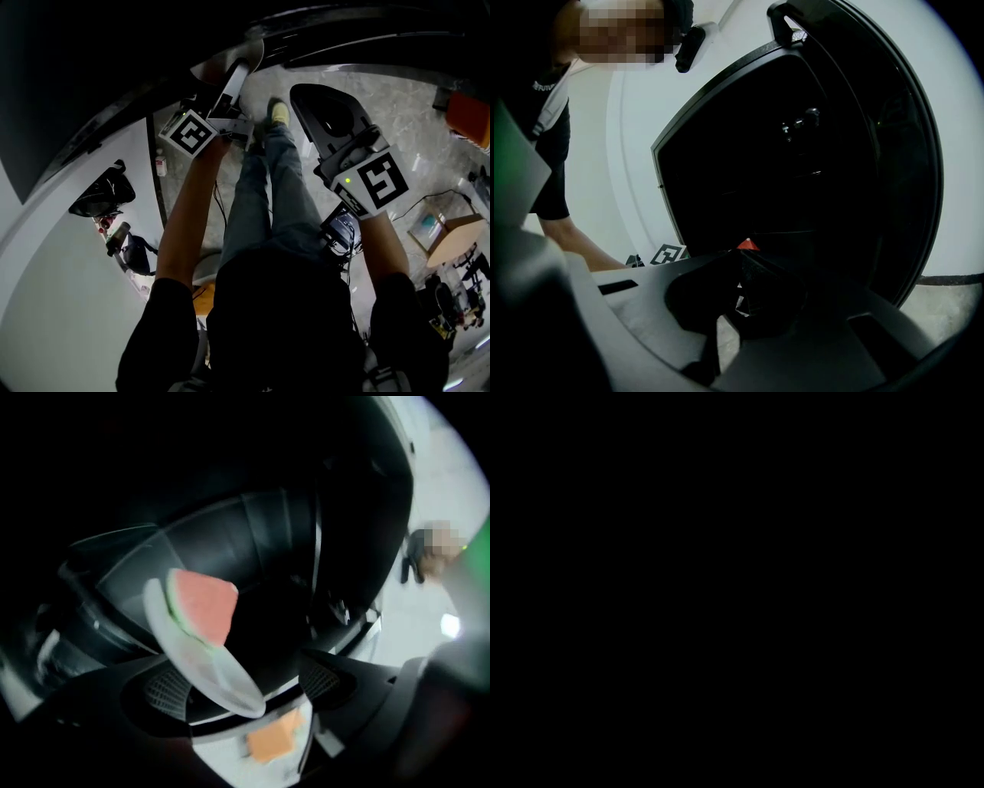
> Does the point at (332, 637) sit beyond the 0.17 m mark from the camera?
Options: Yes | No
Yes
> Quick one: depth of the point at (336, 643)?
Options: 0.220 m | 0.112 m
0.220 m
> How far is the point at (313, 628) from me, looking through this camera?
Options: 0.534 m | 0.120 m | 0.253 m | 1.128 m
0.253 m
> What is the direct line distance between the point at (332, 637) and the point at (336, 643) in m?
0.015 m
